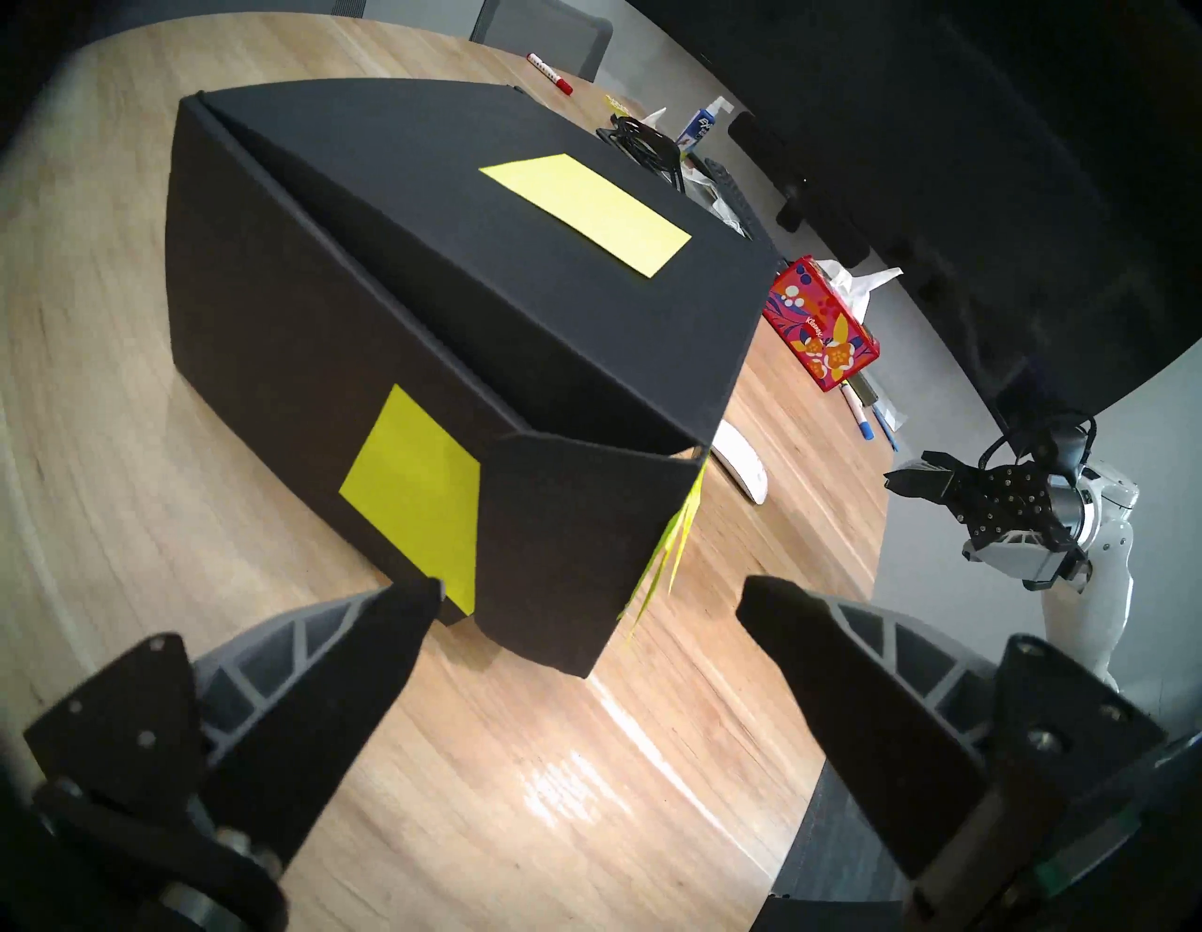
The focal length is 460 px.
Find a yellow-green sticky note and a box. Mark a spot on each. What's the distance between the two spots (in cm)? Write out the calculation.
Yellow-green sticky note: pixel (561, 186), depth: about 18.0 cm
Box: pixel (811, 318), depth: about 79.9 cm
Difference across the image: about 42.9 cm
Depth difference = 79.9 - 18.0 = 61.9 cm
Total distance = sqrt(difference across the image^2 + depth difference^2) = sqrt(42.9^2 + 61.9^2) = 75.3 cm
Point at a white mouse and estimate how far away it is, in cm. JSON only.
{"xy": [732, 448], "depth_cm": 49.4}
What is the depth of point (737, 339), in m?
0.17
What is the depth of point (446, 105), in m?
0.19
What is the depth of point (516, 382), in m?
0.13
